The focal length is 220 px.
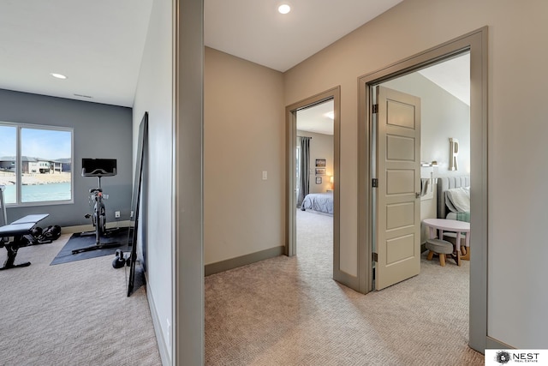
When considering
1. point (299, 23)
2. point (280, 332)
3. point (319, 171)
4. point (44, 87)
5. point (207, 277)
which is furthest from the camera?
point (319, 171)

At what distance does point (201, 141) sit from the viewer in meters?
1.15

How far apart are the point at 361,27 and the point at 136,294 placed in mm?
3464

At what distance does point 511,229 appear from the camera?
134 cm

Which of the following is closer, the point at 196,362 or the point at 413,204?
the point at 196,362

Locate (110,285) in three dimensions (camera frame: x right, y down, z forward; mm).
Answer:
(-1785, 1109, 2404)

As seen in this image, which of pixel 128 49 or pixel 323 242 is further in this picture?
pixel 323 242

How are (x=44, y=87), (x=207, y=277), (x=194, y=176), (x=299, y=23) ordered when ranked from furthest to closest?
(x=44, y=87), (x=207, y=277), (x=299, y=23), (x=194, y=176)

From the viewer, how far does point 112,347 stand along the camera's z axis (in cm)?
153

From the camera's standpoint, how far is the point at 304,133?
310 inches

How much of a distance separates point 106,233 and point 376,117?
16.4 ft

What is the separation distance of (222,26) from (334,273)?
2.86m

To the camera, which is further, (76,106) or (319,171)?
(319,171)

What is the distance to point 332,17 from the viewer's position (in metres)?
2.06

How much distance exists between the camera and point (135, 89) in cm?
380

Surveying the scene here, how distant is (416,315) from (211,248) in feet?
6.99

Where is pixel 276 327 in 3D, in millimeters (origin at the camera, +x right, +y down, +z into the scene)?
(23, 1112, 1708)

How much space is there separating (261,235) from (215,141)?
1.38 meters

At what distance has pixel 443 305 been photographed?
6.59ft

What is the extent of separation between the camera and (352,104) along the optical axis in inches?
88.9

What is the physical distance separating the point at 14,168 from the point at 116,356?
14.8ft

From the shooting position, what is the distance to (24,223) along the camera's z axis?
10.1ft

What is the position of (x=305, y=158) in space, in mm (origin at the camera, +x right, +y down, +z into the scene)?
(1103, -877, 7797)
